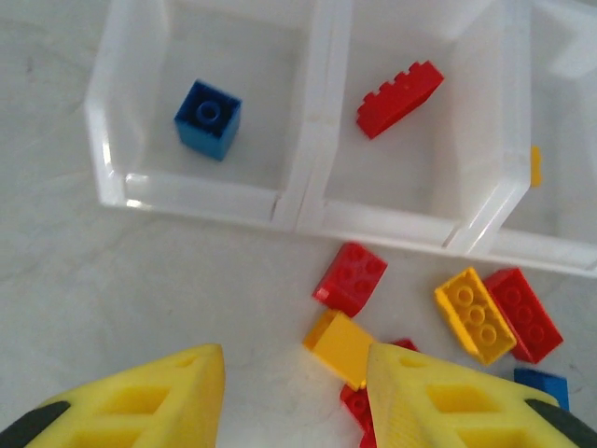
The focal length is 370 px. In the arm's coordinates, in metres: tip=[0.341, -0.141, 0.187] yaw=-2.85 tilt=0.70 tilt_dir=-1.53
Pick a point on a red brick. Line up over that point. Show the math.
Red brick: pixel (399, 98)
Going straight down, the gripper lands at: (243, 327)
Offset right in the picture ≈ 0.105 m
Offset up in the picture ≈ 0.161 m
Picture right, in the arm's axes = (cos(yaw), sin(yaw)) = (cos(-2.85), sin(-2.85)) = (-0.958, -0.287)
Picture up, in the arm's axes = (-sin(yaw), cos(yaw)) = (0.287, -0.958)
Move = offset right × picture right + offset up × picture up = 0.105 × (-0.958, -0.287) + 0.161 × (0.287, -0.958) = (-0.054, -0.184) m
Goal = tip + move = (0.341, -0.141) + (-0.054, -0.184) = (0.287, -0.325) m
Length of the move = √((-0.054)² + (-0.184)²) = 0.192 m
Lined up to begin with (within 0.02 m)? 0.192 ≥ 0.02, so no
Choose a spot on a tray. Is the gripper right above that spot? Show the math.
Tray: pixel (307, 140)
Going straight down, the gripper lands at: (243, 327)
Offset right in the picture ≈ 0.025 m
Offset up in the picture ≈ 0.102 m
Picture right, in the arm's axes = (cos(yaw), sin(yaw)) = (cos(-2.85), sin(-2.85)) = (-0.958, -0.287)
Picture up, in the arm's axes = (-sin(yaw), cos(yaw)) = (0.287, -0.958)
Move = offset right × picture right + offset up × picture up = 0.025 × (-0.958, -0.287) + 0.102 × (0.287, -0.958) = (0.005, -0.105) m
Goal = tip + move = (0.341, -0.141) + (0.005, -0.105) = (0.346, -0.246) m
Length of the move = √(0.005² + (-0.105)²) = 0.105 m
Lined up (within 0.02 m)? 0.105 ≥ 0.02, so no
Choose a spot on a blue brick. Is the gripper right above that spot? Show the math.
Blue brick: pixel (208, 119)
Going straight down, the gripper lands at: (243, 327)
Offset right in the picture ≈ -0.029 m
Offset up in the picture ≈ 0.132 m
Picture right, in the arm's axes = (cos(yaw), sin(yaw)) = (cos(-2.85), sin(-2.85)) = (-0.958, -0.287)
Picture up, in the arm's axes = (-sin(yaw), cos(yaw)) = (0.287, -0.958)
Move = offset right × picture right + offset up × picture up = -0.029 × (-0.958, -0.287) + 0.132 × (0.287, -0.958) = (0.066, -0.118) m
Goal = tip + move = (0.341, -0.141) + (0.066, -0.118) = (0.407, -0.259) m
Length of the move = √(0.066² + (-0.118)²) = 0.135 m
Lined up (within 0.02 m)? 0.135 ≥ 0.02, so no
